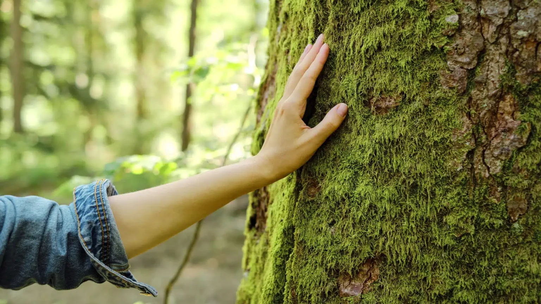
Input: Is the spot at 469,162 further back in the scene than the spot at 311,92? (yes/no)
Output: No.
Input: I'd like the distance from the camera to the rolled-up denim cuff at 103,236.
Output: The rolled-up denim cuff at 103,236 sits about 42.9 centimeters away.
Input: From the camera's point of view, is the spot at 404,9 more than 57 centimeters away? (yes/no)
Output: No.
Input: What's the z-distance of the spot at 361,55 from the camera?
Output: The depth is 42.8 centimeters.
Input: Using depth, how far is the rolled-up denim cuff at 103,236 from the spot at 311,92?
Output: ~28.9 centimeters
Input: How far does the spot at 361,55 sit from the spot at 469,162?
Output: Best guess: 15.8 centimeters.
